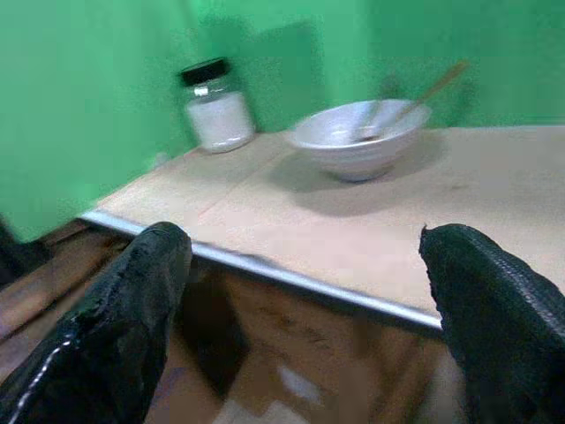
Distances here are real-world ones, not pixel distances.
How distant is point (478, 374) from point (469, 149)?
0.380 metres

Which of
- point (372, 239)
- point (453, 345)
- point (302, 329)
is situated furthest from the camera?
point (302, 329)

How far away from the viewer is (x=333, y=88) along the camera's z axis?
0.556m

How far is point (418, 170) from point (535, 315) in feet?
1.164

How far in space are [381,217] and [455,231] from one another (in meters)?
0.258

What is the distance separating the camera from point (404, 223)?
0.323 metres

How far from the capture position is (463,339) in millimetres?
81

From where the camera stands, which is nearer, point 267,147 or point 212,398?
point 267,147

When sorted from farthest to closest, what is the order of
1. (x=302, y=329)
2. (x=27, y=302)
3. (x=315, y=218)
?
(x=27, y=302) → (x=302, y=329) → (x=315, y=218)

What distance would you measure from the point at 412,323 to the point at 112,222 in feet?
1.495

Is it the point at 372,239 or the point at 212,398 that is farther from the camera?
the point at 212,398

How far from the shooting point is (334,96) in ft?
1.842

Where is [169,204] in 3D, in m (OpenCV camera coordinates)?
(-0.164, -0.005, 0.519)

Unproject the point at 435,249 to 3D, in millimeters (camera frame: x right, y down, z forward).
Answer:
(39, 11, 91)

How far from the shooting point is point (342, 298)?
10.53 inches

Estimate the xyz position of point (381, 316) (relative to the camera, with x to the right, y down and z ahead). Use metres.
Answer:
(0.069, 0.075, 0.247)

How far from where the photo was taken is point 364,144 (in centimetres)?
36.1

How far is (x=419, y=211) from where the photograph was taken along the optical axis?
0.331 meters

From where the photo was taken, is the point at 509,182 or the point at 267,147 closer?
the point at 509,182

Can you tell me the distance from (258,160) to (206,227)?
0.605 feet

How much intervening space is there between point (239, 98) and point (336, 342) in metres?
0.446

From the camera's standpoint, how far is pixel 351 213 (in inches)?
14.18

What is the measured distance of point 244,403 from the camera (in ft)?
2.937
